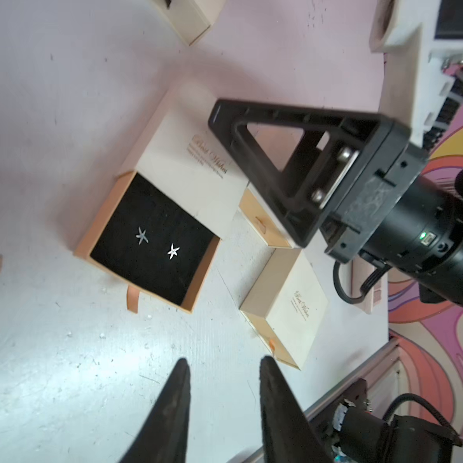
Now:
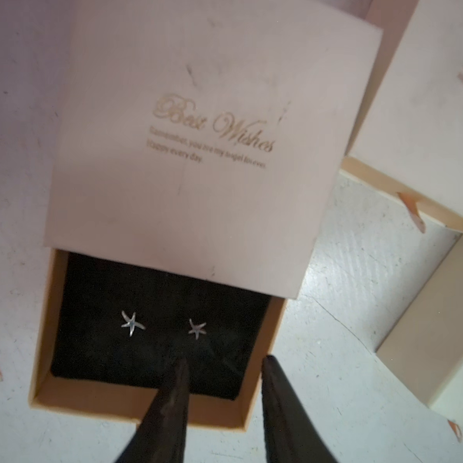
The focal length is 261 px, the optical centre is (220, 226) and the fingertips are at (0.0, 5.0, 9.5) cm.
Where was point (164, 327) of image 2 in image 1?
[156, 245]
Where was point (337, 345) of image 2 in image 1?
[223, 300]
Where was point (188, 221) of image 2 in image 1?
[193, 187]
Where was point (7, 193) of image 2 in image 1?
[75, 140]
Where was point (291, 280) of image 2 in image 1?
[224, 232]
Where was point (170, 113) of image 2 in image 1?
[197, 142]
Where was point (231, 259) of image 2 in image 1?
[204, 212]
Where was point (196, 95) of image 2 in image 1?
[206, 140]
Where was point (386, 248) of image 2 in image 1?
[247, 250]
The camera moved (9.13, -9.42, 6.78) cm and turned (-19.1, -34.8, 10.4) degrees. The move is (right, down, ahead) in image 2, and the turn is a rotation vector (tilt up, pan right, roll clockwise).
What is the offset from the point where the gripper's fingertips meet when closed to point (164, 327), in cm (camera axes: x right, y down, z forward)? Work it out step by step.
In image 1: (156, 245)
Lens distortion: small
With the camera's turn undone = (156, 245) rotated by (19.1, 34.8, -10.4) degrees = (318, 149)
Shift in y = 149 - 327 = -178 px
Pixels from centre = 149 - 226 = -77 px
Depth = (focal length · move down - pixels from centre · move ahead) / shift = (261 · (-9.42) - (-77) · 6.78) / (-178) = (-2458.62 - (-522.06)) / (-178) = -1936.56 / (-178) = 10.9 cm
Right of the camera ≈ -2.3 cm
Down from the camera ≈ 4.0 cm
Offset = (right, down, depth) - fingertips = (-2.3, 4.0, 10.9) - (0.0, 5.0, 9.5) = (-2.3, -1.0, 1.4) cm
Would closing now pinch that exact spot? no
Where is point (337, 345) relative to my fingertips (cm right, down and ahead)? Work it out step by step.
In image 1: (223, 300)
Lens distortion: small
With the camera's turn undone = (223, 300) rotated by (19.1, 34.8, -10.4) degrees = (411, 196)
Shift in y = 196 - 345 = -149 px
Pixels from centre = 196 - 226 = -30 px
Depth = (focal length · move down - pixels from centre · move ahead) / shift = (261 · (-9.42) - (-30) · 6.78) / (-149) = (-2458.62 - (-203.4)) / (-149) = -2255.22 / (-149) = 15.1 cm
Right of the camera ≈ 6.8 cm
Down from the camera ≈ 6.5 cm
Offset = (right, down, depth) - fingertips = (6.8, 6.5, 15.1) - (0.0, 5.0, 9.5) = (6.8, 1.5, 5.6) cm
Would closing now pinch that exact spot? no
